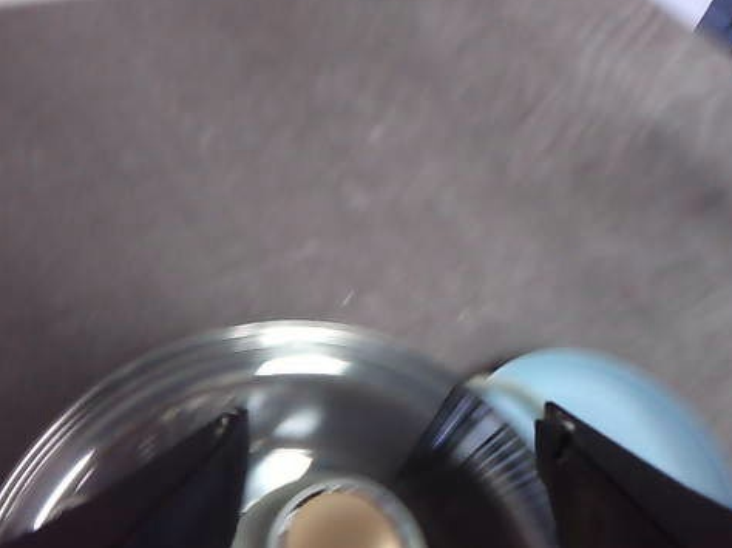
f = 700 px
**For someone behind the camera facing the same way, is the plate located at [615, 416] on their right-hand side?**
Yes

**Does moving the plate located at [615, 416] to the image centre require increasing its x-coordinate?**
No

